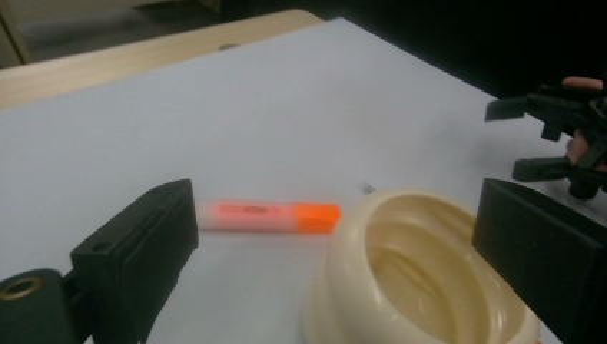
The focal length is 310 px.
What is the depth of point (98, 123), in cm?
29.2
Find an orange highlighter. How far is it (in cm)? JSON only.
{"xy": [222, 214], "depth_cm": 23.8}
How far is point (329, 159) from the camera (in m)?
0.32
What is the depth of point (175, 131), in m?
0.31
